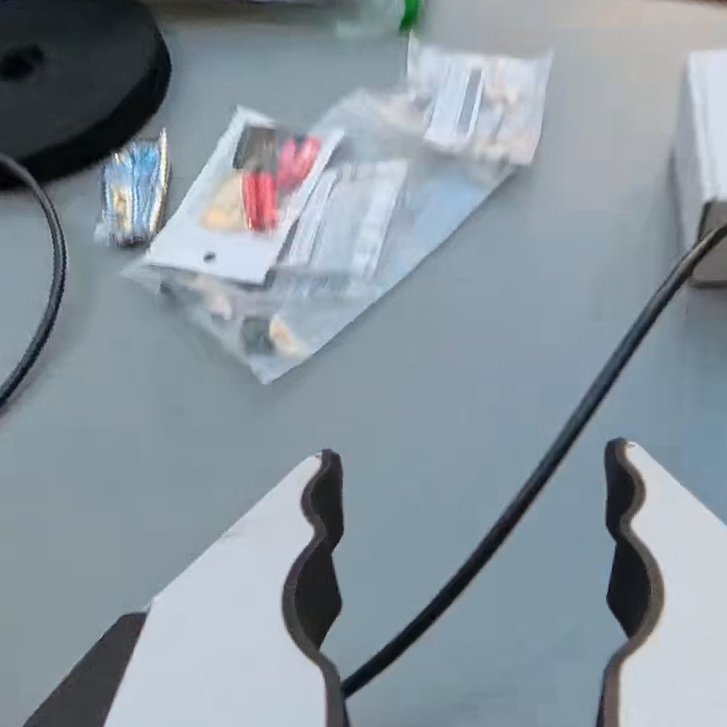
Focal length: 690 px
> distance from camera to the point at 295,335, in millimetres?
381
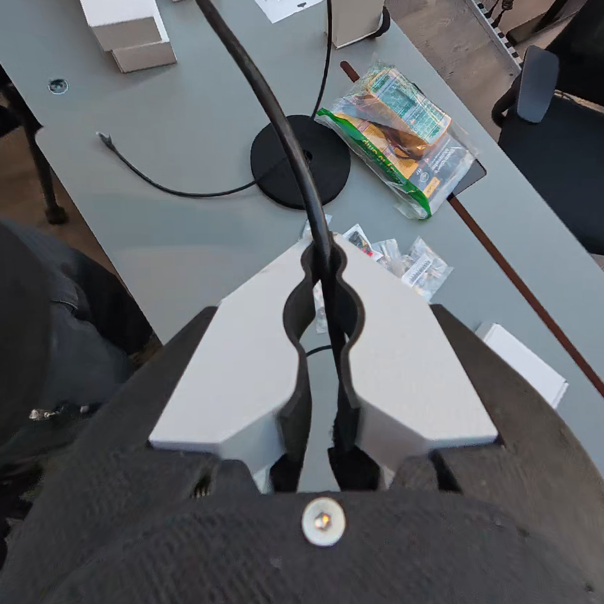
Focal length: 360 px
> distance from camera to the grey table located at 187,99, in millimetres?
694
